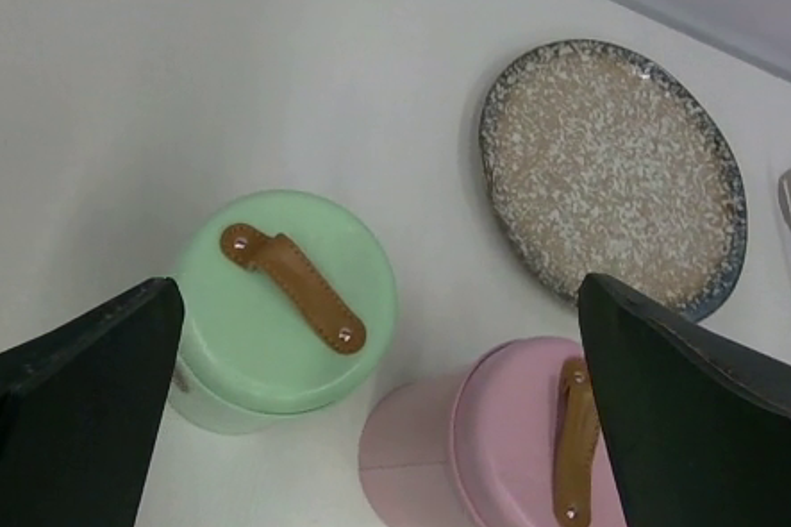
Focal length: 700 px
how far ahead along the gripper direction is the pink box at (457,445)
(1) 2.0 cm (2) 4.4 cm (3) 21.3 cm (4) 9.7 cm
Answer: 2
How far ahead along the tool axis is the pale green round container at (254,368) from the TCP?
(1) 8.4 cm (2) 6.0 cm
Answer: 2
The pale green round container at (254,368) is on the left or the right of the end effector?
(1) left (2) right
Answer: 1
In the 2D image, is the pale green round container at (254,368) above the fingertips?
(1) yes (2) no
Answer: 2
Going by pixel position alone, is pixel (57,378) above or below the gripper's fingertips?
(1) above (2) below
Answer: 2
